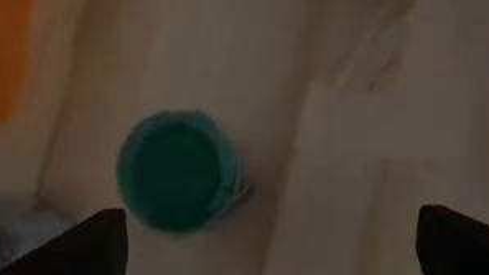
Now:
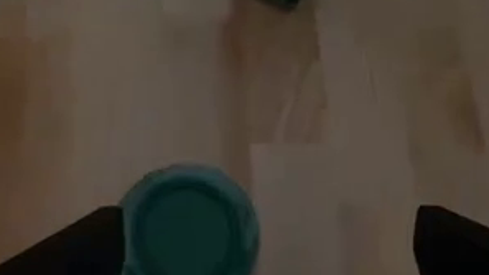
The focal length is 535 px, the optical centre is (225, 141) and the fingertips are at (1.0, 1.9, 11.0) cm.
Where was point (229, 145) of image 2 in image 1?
[290, 80]
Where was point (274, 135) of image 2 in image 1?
[336, 80]
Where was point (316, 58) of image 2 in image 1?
[406, 12]
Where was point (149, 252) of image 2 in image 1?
[142, 178]
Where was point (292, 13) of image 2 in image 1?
out of view
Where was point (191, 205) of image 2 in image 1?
[187, 146]
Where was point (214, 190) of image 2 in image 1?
[207, 141]
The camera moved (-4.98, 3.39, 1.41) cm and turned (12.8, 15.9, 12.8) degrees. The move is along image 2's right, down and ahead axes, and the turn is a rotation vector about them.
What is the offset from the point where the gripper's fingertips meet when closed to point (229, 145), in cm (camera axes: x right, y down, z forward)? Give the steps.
Match in image 1: (290, 80)
Lens distortion: small
With the camera's turn undone = (290, 80) rotated by (-12.8, -15.9, -12.8) degrees = (139, 204)
Parallax in x = 139 - 229 = -90 px
Pixels from centre = 139 - 225 = -86 px
Depth = (focal length * move right - pixels from centre * move ahead) / parallax = (535 * (-4.98) - (-86) * 1.41) / (-90) = (-2664.3 - (-121.26)) / (-90) = -2543.04 / (-90) = 28.3 cm
Right of the camera = (x - centre x) * depth / focal length = (229 - 225) * 28.3 / 535 = 0.2 cm
Down from the camera = (y - centre y) * depth / focal length = (145 - 141) * 28.3 / 535 = 0.2 cm
Offset = (right, down, depth) - fingertips = (0.2, 0.2, 28.3) - (1.0, 1.9, 11.0) = (-0.8, -1.7, 17.3) cm
Between the fingers? no
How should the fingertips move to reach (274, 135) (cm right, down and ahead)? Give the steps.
Match in image 1: (336, 80)
Lens distortion: small
With the camera's turn undone = (336, 80) rotated by (-12.8, -15.9, -12.8) degrees = (184, 194)
Parallax in x = 184 - 274 = -90 px
Pixels from centre = 184 - 225 = -41 px
Depth = (focal length * move right - pixels from centre * move ahead) / parallax = (535 * (-4.98) - (-41) * 1.41) / (-90) = (-2664.3 - (-57.81)) / (-90) = -2606.49 / (-90) = 29.0 cm
Right of the camera = (x - centre x) * depth / focal length = (274 - 225) * 29.0 / 535 = 2.7 cm
Down from the camera = (y - centre y) * depth / focal length = (135 - 141) * 29.0 / 535 = -0.3 cm
Offset = (right, down, depth) - fingertips = (2.7, -0.3, 29.0) - (1.0, 1.9, 11.0) = (1.7, -2.2, 18.0) cm
Between the fingers? no
